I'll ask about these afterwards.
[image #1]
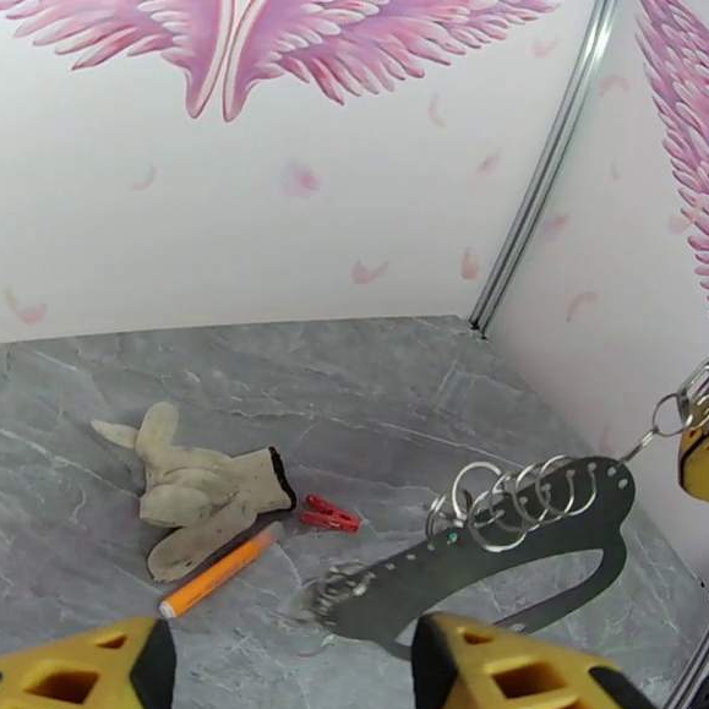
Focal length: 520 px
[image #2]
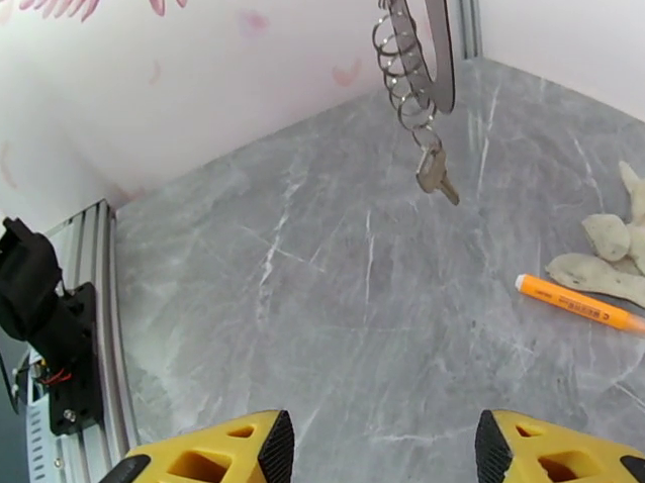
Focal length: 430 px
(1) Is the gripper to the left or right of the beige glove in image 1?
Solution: right
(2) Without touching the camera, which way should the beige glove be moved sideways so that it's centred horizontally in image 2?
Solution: left
